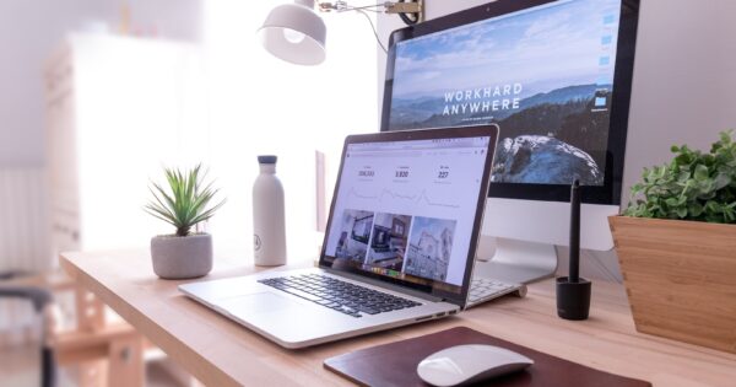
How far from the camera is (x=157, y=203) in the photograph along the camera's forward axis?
2.99ft

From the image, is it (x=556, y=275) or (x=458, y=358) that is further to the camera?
(x=556, y=275)

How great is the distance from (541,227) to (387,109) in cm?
39

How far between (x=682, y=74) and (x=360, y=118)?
0.94m

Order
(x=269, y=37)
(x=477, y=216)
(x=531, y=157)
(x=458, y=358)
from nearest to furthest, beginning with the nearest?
(x=458, y=358) → (x=477, y=216) → (x=531, y=157) → (x=269, y=37)

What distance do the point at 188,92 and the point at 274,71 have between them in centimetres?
51

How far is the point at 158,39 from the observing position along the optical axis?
88.1 inches

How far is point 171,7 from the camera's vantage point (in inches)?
82.7

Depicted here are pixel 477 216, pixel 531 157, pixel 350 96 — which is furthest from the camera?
pixel 350 96

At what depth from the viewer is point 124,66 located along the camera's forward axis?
2.21 meters

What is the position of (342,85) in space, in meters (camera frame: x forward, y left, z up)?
(1.68, 0.08, 0.34)

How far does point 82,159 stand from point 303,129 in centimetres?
91

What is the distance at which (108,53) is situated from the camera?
211 cm

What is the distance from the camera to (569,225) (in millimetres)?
682

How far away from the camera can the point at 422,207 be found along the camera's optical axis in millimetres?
714

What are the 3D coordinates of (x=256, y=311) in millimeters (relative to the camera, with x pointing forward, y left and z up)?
(605, 127, -135)

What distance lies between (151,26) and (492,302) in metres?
1.94

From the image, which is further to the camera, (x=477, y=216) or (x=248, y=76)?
(x=248, y=76)

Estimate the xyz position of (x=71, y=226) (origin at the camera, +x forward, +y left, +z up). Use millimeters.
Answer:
(2012, 1126, -126)

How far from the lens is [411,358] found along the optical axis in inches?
18.4

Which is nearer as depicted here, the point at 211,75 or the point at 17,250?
the point at 17,250

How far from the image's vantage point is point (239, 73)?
2.41 metres

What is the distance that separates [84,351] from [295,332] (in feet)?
5.39
